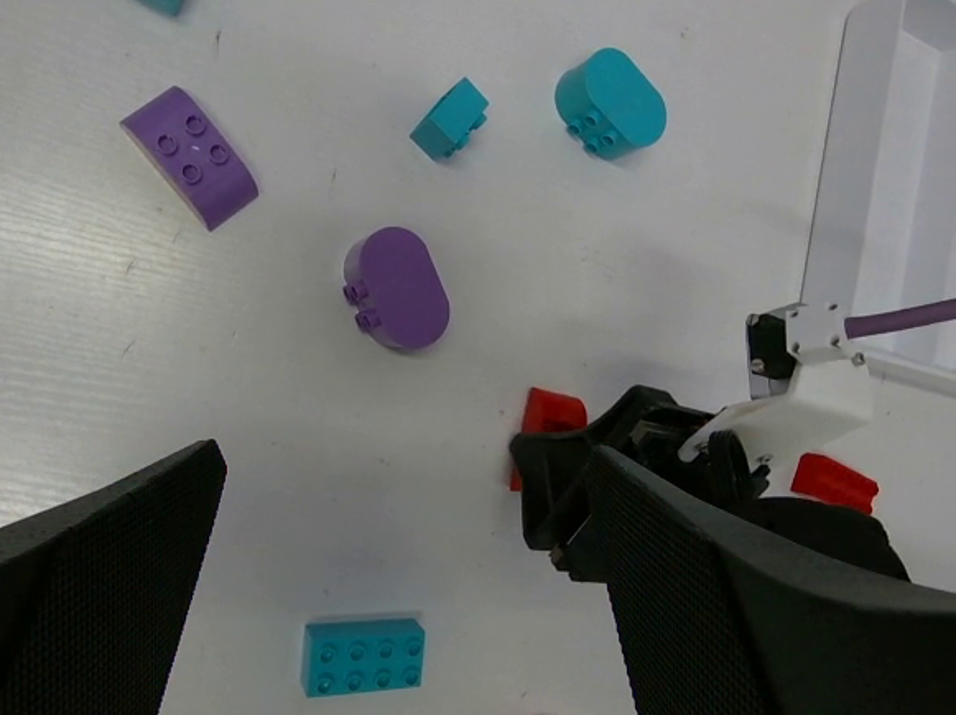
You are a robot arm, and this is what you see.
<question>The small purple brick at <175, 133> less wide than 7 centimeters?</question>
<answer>yes</answer>
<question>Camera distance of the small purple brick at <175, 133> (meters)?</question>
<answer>That's 0.290 meters.</answer>
